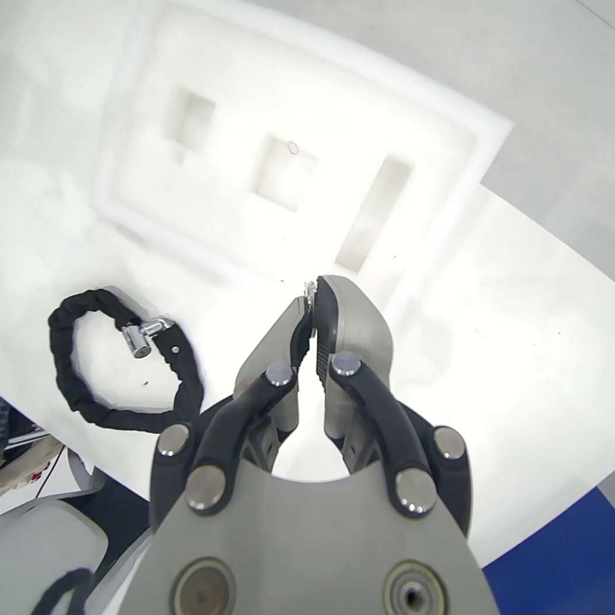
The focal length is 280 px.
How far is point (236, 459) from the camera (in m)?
0.062
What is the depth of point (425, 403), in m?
0.303
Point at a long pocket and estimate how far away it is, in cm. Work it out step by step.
Location: (375, 215)
Edges: (346, 268), (400, 161)
Size in pixels = √((400 − 346)² + (268 − 161)²) = 120 px
Real size ≈ 9.6 cm
Distance from the camera = focal length × real size ÷ size in pixels = 280 × 9.6 ÷ 120 = 22.4 cm
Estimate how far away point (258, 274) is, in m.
0.251
